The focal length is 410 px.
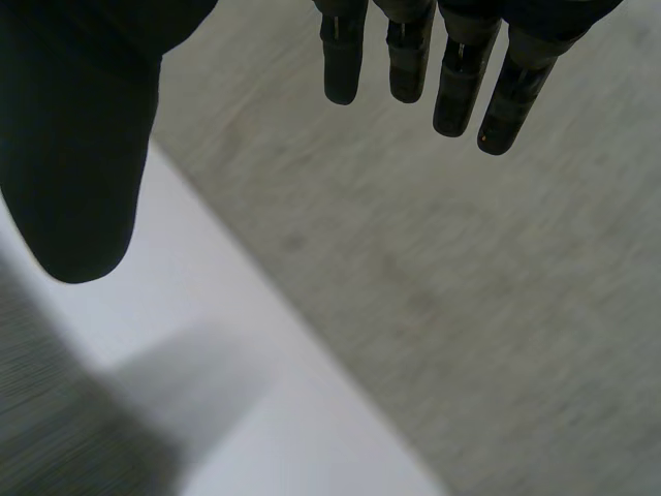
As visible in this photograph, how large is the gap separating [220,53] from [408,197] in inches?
14.05

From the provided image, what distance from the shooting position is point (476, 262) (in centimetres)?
54.9

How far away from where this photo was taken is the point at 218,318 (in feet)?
1.634

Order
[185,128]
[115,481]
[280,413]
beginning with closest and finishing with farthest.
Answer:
[115,481] → [280,413] → [185,128]

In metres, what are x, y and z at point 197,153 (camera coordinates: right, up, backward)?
(-0.202, 0.143, -0.635)

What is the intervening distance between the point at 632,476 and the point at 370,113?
591 millimetres

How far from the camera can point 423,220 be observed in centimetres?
56.1

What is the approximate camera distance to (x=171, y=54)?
63.0 centimetres

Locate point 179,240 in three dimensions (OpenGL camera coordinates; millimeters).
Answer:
(-192, 6, -528)

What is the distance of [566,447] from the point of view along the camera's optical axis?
0.541 m

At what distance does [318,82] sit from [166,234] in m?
0.297

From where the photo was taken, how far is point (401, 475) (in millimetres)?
538

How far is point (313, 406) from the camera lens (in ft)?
1.687

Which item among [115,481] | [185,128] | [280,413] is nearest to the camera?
[115,481]

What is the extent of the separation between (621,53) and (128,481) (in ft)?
2.238

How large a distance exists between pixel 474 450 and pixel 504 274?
25.5 cm

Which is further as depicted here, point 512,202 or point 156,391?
point 512,202

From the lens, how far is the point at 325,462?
0.470 meters

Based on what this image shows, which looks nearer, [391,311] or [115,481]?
[115,481]

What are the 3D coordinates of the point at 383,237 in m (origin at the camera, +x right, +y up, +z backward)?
(0.080, 0.011, -0.576)

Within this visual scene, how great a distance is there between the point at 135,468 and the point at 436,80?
0.544 m

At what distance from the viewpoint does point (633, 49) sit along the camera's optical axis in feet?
1.581

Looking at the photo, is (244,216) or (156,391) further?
(244,216)
